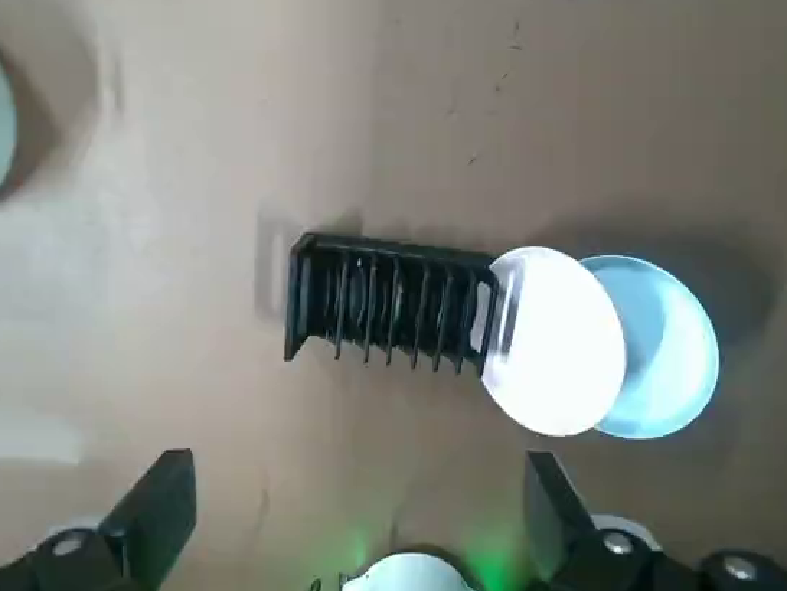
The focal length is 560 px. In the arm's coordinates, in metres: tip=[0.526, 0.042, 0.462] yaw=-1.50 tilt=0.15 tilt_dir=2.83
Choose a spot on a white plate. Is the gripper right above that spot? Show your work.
White plate: at (554, 339)
Going straight down, the gripper lands at: (411, 203)
Offset right in the image ≈ 0.147 m
Offset up in the image ≈ -0.131 m
Image right, in the arm's axes = (cos(yaw), sin(yaw)) = (cos(-1.50), sin(-1.50)) = (0.071, -0.997)
Image up, in the arm's axes = (-sin(yaw), cos(yaw)) = (0.997, 0.071)
Move = offset right · image right + offset up · image up = 0.147 · (0.071, -0.997) + (-0.131) · (0.997, 0.071) = (-0.120, -0.156) m
New position = tip + move = (0.526, 0.042) + (-0.120, -0.156) = (0.406, -0.114) m
Length of the move = √((-0.120)² + (-0.156)²) = 0.197 m
Lined up (within 0.02 m)? 0.197 ≥ 0.02, so no
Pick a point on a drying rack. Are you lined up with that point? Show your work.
Drying rack: at (387, 301)
Going straight down, the gripper lands at: (411, 203)
Offset right in the image ≈ -0.025 m
Offset up in the image ≈ -0.101 m
Image right, in the arm's axes = (cos(yaw), sin(yaw)) = (cos(-1.50), sin(-1.50)) = (0.071, -0.997)
Image up, in the arm's axes = (-sin(yaw), cos(yaw)) = (0.997, 0.071)
Move = offset right · image right + offset up · image up = -0.025 · (0.071, -0.997) + (-0.101) · (0.997, 0.071) = (-0.102, 0.018) m
New position = tip + move = (0.526, 0.042) + (-0.102, 0.018) = (0.424, 0.060) m
Length of the move = √((-0.102)² + 0.018²) = 0.104 m
Lined up (within 0.02 m)? 0.104 ≥ 0.02, so no
